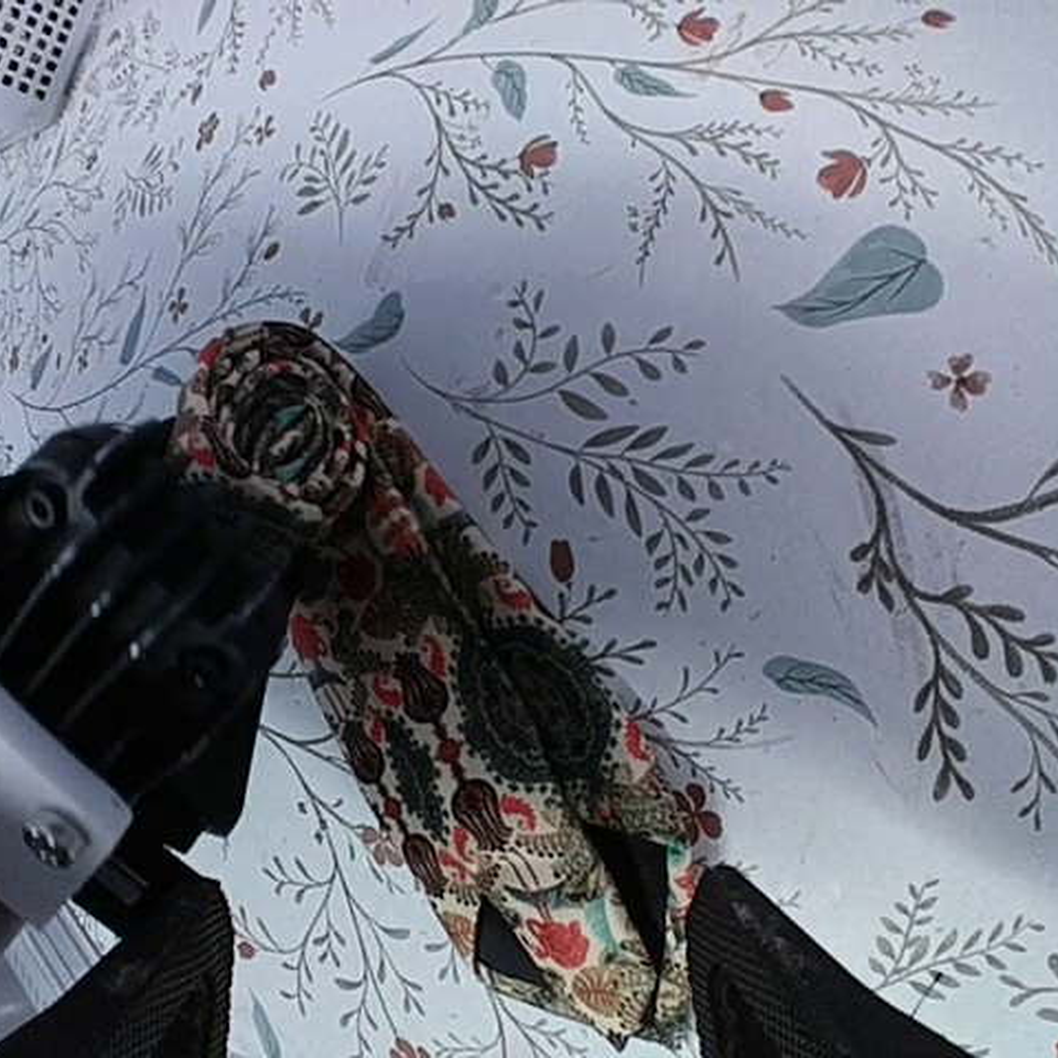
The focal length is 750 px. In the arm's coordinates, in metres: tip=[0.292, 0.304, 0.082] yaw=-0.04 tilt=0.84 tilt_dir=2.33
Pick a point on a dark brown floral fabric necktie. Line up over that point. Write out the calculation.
Dark brown floral fabric necktie: at (497, 754)
Going straight down, the gripper lands at: (650, 802)
Offset right in the picture ≈ -0.033 m
Offset up in the picture ≈ 0.009 m
Picture right, in the arm's axes = (cos(yaw), sin(yaw)) = (cos(-0.04), sin(-0.04)) = (0.999, -0.040)
Picture up, in the arm's axes = (-sin(yaw), cos(yaw)) = (0.040, 0.999)
Move = offset right × picture right + offset up × picture up = -0.033 × (0.999, -0.040) + 0.009 × (0.040, 0.999) = (-0.033, 0.010) m
Target = tip + move = (0.292, 0.304) + (-0.033, 0.010) = (0.259, 0.314) m
Distance to move = √((-0.033)² + 0.010²) = 0.034 m
Lined up to begin with (within 0.02 m)? 0.034 ≥ 0.02, so no
